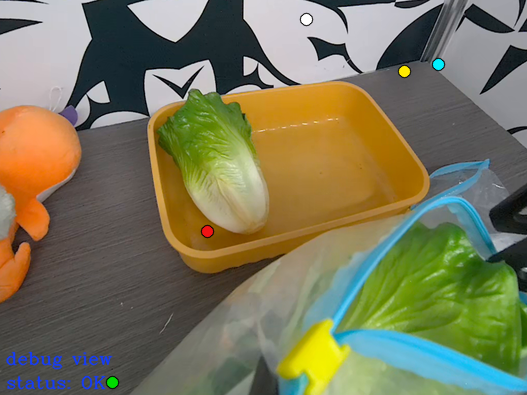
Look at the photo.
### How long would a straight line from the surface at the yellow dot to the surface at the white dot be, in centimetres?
27.5 cm

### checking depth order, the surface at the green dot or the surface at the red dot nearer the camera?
the surface at the green dot

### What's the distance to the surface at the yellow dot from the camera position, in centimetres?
74.5 cm

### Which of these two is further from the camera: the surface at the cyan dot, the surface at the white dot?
the surface at the cyan dot

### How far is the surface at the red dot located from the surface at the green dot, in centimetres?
18.0 cm

